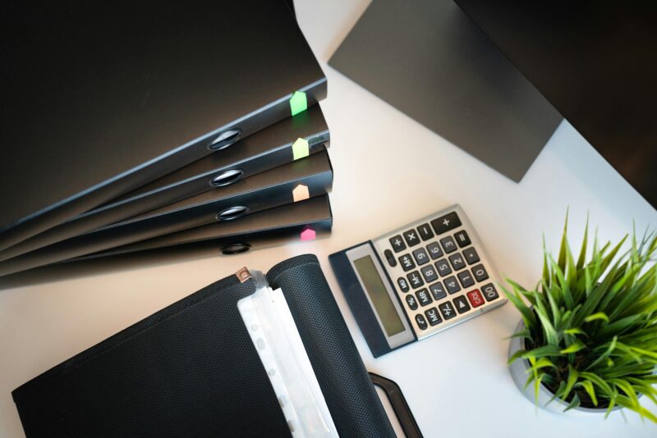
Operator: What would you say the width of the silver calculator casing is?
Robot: 9.8 centimeters
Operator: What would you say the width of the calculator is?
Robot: 10.5 centimeters
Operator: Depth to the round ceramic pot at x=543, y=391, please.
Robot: 78.6 centimeters
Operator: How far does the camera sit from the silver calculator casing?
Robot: 85.1 centimeters
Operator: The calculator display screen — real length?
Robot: 7.9 centimeters
